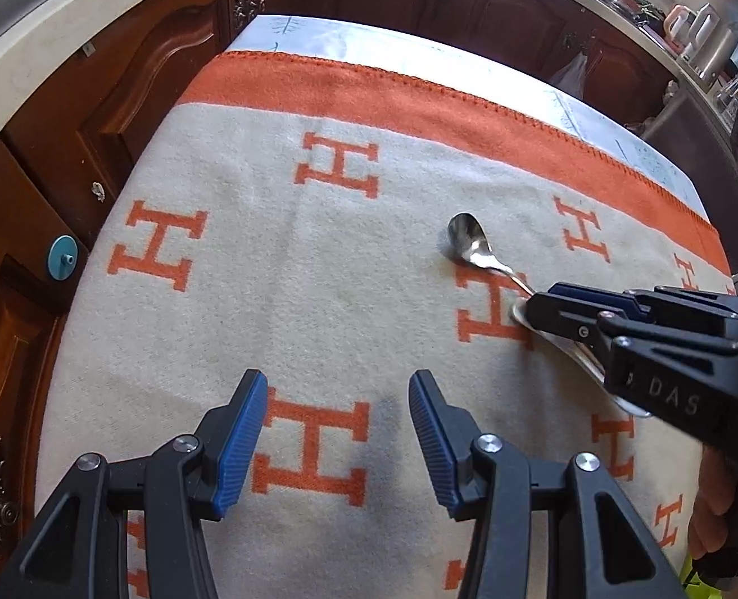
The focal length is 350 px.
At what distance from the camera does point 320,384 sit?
0.138 m

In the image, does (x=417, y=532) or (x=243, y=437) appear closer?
(x=243, y=437)

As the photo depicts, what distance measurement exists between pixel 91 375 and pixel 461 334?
0.563ft

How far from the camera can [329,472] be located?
0.125 m

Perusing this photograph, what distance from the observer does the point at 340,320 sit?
0.149m

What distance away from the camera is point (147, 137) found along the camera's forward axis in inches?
10.52

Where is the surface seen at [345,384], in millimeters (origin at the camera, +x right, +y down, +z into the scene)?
(-9, 35, 140)

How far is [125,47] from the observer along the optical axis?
17.1 centimetres

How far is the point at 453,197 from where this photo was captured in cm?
18.9

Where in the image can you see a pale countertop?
(11,71)

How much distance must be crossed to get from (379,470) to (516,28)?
0.970 m

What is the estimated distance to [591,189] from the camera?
0.757 ft

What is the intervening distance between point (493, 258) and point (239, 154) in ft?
0.495

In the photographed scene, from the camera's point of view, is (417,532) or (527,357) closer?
(417,532)

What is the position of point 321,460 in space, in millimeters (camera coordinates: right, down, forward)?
(-18, 64, 126)

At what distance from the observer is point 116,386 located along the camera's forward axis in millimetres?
116

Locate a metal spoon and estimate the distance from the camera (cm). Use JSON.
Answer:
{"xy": [470, 240], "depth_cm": 17.0}

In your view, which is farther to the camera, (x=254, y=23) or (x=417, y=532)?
(x=254, y=23)

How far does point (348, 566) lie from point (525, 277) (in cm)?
16.8
